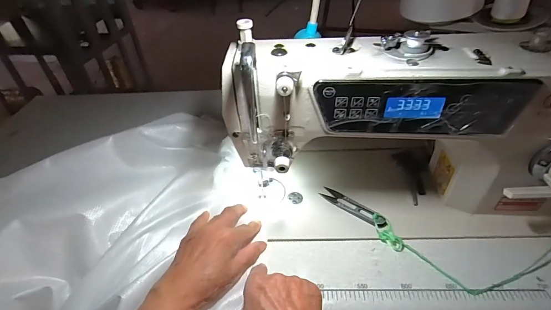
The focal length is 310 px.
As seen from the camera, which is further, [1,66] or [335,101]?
[1,66]

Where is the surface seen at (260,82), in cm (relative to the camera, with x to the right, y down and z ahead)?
(-1.5, -7.4, 31.5)

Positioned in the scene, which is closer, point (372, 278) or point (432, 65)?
point (432, 65)

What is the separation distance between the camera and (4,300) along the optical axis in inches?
12.28

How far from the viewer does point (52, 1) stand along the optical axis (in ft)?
4.696

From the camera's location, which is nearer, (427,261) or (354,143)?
(427,261)

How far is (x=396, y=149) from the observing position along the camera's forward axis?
510mm

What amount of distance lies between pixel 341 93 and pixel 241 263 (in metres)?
0.220

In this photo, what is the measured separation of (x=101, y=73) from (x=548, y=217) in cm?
185.9

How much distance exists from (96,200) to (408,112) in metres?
0.383

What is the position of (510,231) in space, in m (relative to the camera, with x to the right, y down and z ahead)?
(0.296, 0.096, 0.391)

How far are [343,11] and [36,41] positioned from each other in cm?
176.9

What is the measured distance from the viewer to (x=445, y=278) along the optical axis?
0.356 m

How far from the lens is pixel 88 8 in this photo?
1527 millimetres

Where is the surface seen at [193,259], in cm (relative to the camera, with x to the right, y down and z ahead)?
(-8.8, 11.2, 33.2)

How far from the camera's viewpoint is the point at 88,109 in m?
0.772

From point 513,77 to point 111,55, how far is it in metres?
2.152

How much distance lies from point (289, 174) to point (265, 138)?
141mm

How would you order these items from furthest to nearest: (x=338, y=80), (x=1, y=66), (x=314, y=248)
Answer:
(x=1, y=66)
(x=314, y=248)
(x=338, y=80)

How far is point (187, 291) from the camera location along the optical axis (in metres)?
0.313

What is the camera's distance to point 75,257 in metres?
0.357

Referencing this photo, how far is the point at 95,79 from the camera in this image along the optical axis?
1.611 m

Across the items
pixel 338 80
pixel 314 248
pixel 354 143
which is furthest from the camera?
pixel 354 143
